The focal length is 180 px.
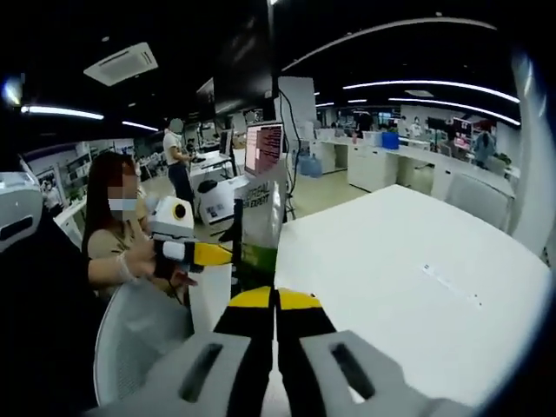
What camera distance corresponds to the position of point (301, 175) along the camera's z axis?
12.657 feet

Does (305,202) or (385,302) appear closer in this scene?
(385,302)

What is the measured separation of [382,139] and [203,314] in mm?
2972

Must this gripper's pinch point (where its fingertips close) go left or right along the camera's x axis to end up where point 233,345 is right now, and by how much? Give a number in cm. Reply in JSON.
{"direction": "left", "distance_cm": 2.6}

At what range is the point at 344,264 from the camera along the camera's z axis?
0.457 metres

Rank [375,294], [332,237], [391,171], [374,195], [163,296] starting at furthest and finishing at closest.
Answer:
[391,171], [374,195], [332,237], [375,294], [163,296]

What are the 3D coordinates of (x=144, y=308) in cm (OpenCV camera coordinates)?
(-25.3, 19.4, 24.5)

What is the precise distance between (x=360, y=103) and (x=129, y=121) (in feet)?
23.209

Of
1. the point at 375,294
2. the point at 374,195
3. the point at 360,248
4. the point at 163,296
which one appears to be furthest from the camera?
the point at 374,195

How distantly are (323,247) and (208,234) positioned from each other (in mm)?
1847

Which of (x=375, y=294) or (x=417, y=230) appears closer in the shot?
(x=375, y=294)

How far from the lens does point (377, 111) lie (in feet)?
14.680

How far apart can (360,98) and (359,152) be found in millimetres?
3511

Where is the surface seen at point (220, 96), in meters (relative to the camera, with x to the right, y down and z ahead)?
(-0.247, -0.493, 0.676)

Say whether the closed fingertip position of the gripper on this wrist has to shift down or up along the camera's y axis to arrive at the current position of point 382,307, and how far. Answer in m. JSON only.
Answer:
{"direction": "down", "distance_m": 0.162}

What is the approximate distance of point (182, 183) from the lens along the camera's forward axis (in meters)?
2.003

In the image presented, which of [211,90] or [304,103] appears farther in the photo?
[304,103]

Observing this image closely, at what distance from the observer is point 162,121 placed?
438.7 cm

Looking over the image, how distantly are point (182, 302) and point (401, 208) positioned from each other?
0.882 metres

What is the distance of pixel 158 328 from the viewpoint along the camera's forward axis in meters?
0.248

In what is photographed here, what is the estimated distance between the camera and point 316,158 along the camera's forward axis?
3.489m

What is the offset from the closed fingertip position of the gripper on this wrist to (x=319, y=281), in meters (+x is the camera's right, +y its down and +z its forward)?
(0.095, 0.125, 0.291)

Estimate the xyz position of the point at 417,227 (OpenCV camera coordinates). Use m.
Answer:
(0.534, 0.072, 0.538)

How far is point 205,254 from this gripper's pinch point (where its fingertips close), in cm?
11.7

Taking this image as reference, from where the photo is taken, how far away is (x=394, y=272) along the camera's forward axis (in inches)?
15.25

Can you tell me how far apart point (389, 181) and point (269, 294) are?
290.7 cm

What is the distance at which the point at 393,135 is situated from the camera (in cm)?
218.7
